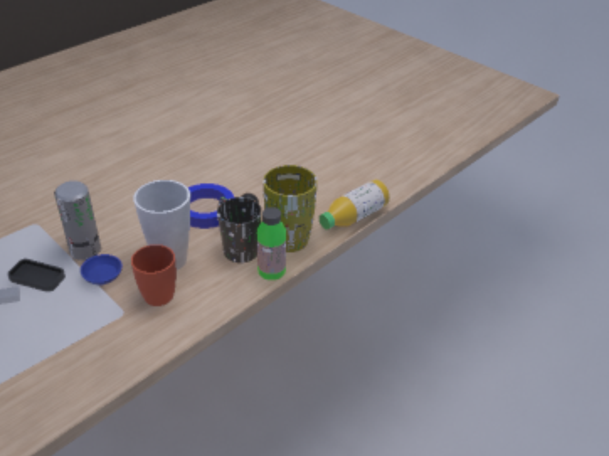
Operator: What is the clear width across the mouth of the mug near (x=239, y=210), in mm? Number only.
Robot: 71
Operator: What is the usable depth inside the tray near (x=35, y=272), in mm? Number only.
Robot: 8
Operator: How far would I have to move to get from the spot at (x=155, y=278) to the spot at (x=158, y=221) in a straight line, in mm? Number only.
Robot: 91
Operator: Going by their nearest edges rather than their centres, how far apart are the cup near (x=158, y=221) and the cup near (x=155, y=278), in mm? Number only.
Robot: 12
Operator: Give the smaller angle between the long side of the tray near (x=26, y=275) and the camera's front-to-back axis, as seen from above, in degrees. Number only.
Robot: 73
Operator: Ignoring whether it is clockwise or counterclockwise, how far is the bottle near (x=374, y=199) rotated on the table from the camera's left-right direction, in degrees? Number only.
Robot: 41
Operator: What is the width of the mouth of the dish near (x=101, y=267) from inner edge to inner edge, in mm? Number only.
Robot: 62
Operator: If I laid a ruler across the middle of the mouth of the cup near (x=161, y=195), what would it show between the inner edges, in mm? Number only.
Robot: 81
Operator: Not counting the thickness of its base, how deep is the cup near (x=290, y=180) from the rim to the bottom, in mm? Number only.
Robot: 123
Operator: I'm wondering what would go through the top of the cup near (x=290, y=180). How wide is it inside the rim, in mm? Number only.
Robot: 85
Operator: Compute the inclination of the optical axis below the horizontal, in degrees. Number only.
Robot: 39
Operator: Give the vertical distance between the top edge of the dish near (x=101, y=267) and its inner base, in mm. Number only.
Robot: 14
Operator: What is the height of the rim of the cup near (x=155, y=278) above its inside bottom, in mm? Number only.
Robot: 73
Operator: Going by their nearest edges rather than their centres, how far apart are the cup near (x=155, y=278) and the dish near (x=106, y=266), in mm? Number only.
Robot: 48
